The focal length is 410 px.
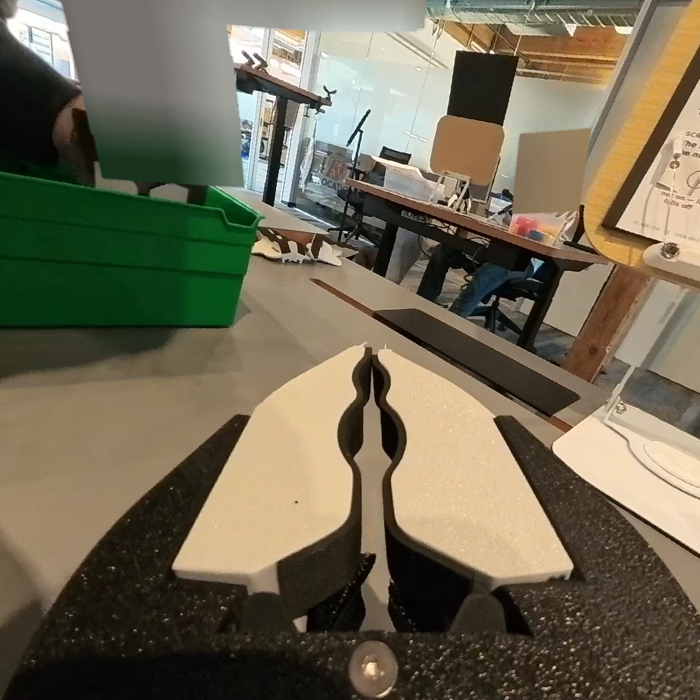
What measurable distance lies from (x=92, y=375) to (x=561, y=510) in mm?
290

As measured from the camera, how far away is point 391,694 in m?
0.043

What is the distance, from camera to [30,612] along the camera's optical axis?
14.2 cm

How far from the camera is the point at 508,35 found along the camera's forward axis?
415.8 cm

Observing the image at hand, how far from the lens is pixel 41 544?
16.5 centimetres

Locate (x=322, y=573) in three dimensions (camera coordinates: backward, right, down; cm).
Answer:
(-6.6, -0.4, 3.7)

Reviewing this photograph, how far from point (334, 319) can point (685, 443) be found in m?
0.390

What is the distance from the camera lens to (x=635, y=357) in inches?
124.82

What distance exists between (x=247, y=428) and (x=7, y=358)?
263 mm

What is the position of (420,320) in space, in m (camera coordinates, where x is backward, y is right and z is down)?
(-0.568, 0.100, -0.036)

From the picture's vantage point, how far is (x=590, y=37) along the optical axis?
11.770ft

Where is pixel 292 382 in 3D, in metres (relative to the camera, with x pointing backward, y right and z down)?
(-0.107, -0.014, 0.009)

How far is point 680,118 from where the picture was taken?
321 mm

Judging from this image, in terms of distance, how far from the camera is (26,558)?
15.9cm

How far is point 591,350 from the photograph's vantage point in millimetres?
2265
